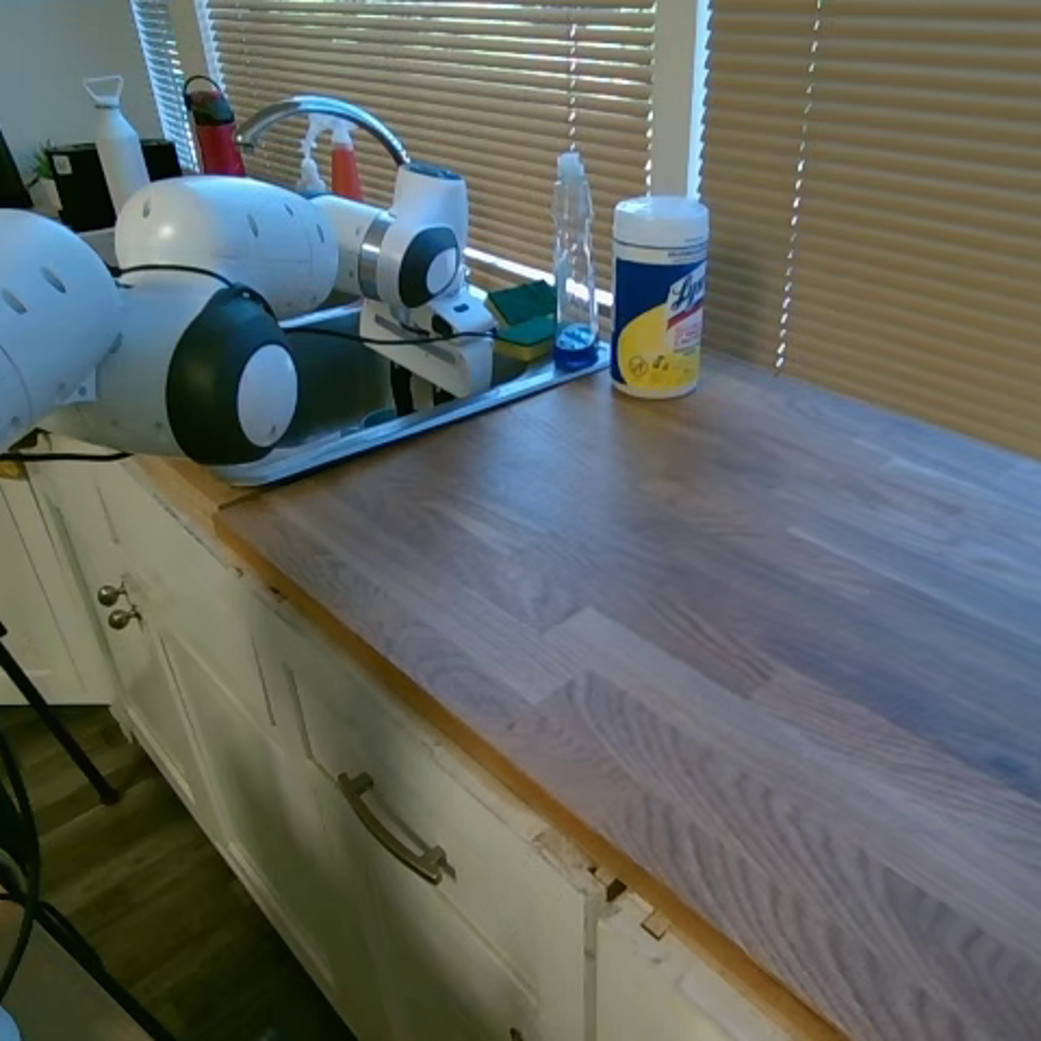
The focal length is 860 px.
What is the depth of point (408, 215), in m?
0.883
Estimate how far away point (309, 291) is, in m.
0.670
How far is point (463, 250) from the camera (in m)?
0.975
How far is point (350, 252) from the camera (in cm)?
87.2
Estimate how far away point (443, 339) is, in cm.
99.4
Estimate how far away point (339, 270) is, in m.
0.699
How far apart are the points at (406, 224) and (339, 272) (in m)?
0.201
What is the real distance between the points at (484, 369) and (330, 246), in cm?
36.0
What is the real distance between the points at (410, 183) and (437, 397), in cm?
26.8
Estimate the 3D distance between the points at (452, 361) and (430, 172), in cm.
21.4
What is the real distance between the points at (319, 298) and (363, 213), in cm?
23.4
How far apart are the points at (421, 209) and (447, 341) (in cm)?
15.4
